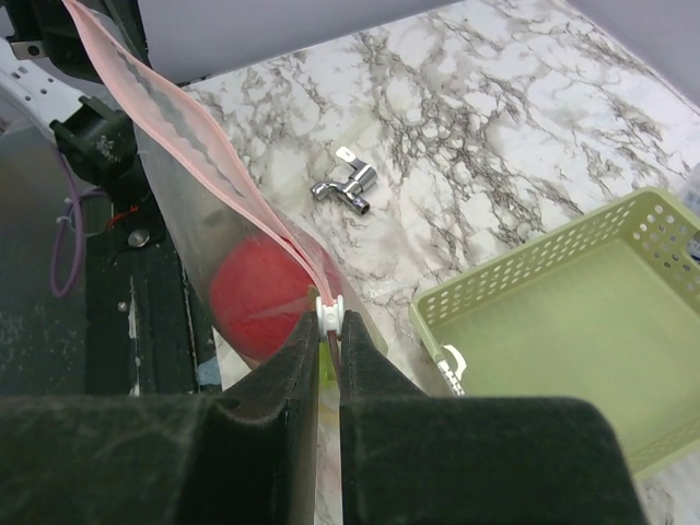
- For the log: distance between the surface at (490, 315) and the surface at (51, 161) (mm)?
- 719 millimetres
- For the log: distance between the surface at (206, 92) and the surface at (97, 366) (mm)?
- 489 millimetres
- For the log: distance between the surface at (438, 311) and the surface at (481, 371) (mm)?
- 77 millimetres
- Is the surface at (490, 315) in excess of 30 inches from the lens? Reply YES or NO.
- NO
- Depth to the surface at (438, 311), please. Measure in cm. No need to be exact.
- 44 centimetres
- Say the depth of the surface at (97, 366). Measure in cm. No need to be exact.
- 50 centimetres
